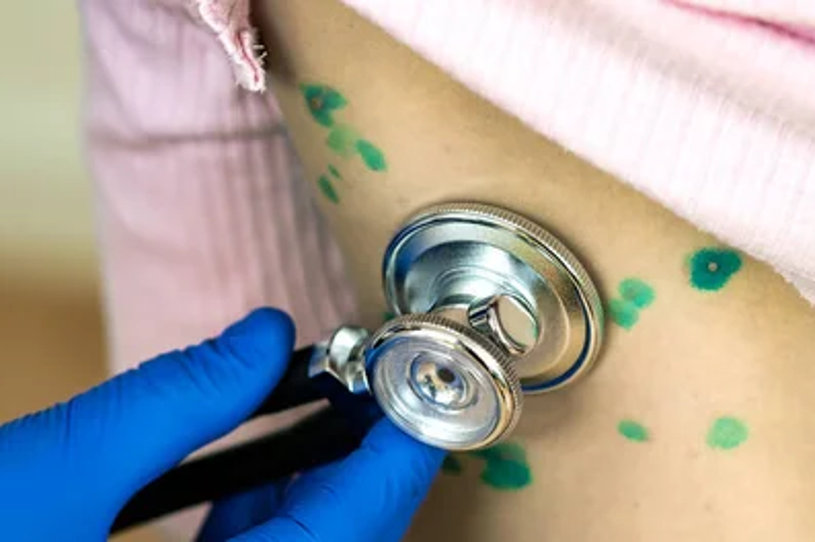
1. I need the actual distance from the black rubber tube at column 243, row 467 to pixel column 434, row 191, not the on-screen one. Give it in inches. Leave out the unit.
3.3
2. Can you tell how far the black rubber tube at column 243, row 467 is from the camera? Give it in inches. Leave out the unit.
14.9
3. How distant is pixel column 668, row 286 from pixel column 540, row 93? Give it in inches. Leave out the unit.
1.7
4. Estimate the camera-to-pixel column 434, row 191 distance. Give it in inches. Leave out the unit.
12.6
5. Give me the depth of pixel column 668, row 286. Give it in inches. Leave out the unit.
12.5
